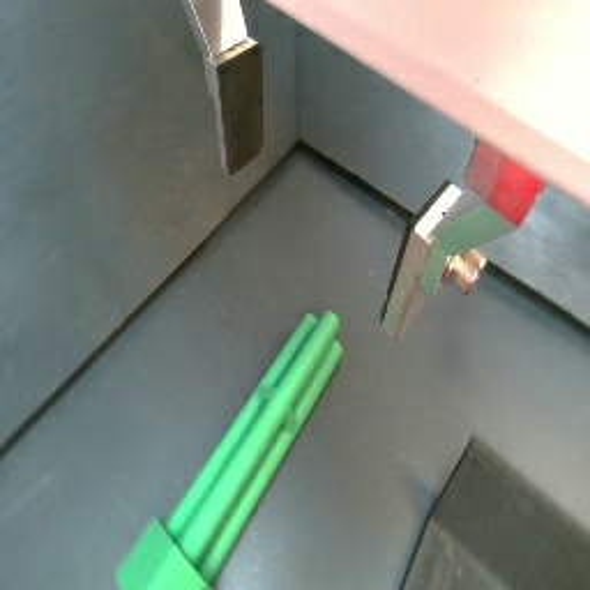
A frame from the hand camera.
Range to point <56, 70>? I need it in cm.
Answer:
It's 22.0 centimetres away.
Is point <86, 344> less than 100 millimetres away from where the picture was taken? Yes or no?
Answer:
No.
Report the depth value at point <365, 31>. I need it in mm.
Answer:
Point <365, 31> sits about 76 millimetres away.
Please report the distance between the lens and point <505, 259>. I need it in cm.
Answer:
Its depth is about 26.1 centimetres.
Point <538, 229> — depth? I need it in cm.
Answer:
Depth: 25.2 centimetres.
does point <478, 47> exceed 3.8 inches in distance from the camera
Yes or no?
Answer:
No.
